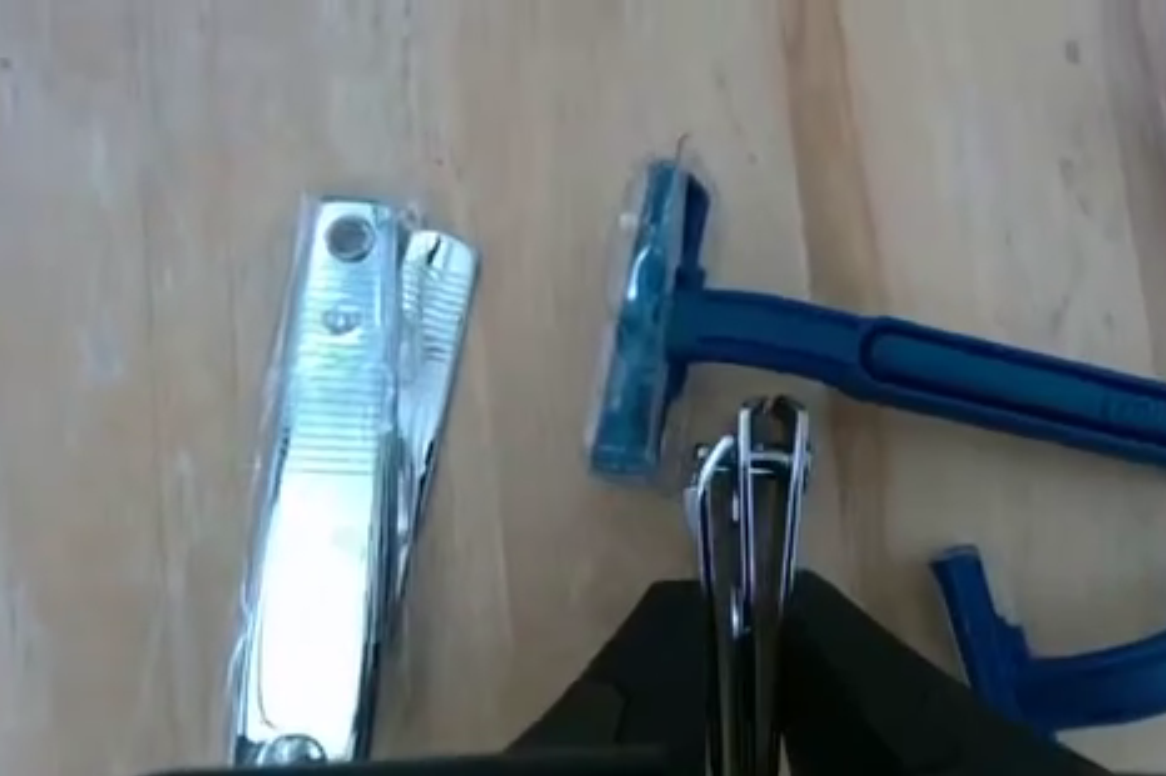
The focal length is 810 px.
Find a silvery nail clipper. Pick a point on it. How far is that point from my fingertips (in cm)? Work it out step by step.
Where the fingertips would meet: pixel (745, 600), depth ≈ 11.0 cm
Silvery nail clipper: pixel (381, 279), depth ≈ 10.1 cm
Forward = object depth - fingertip depth = 10.1 - 11.0 = -0.9 cm
Right of the fingertips ≈ -4.6 cm
Down from the fingertips ≈ -4.1 cm
Total distance = √(forward² + right² + down²) = √((-0.9)² + (-4.6)² + (-4.1)²) = 6.2 cm
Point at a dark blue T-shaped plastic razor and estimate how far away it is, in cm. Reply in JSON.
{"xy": [909, 366], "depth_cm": 9.4}
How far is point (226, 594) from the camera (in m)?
0.101
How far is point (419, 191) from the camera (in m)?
0.104
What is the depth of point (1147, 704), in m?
0.096
